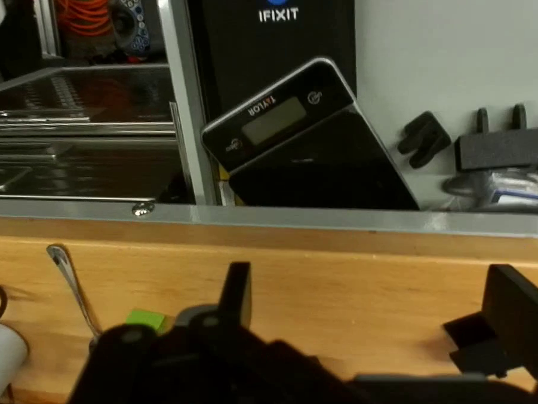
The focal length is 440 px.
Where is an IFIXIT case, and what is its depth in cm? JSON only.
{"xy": [272, 47], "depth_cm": 38.4}
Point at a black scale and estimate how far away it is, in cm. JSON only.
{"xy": [314, 143], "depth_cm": 41.3}
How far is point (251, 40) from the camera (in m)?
0.383
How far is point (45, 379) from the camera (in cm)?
49.2
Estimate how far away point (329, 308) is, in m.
0.370
